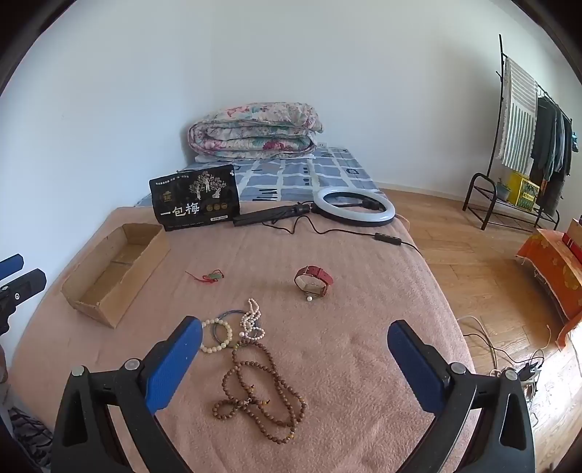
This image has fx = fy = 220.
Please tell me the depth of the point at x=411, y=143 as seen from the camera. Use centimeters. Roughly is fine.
~146 cm
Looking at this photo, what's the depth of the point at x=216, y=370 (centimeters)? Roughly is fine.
~27 cm
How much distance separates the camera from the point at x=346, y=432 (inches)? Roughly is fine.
~8 in
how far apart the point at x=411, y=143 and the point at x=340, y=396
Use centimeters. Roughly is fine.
~185 cm
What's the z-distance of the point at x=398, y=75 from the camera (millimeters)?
~1154 mm
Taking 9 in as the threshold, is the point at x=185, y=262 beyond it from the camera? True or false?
true
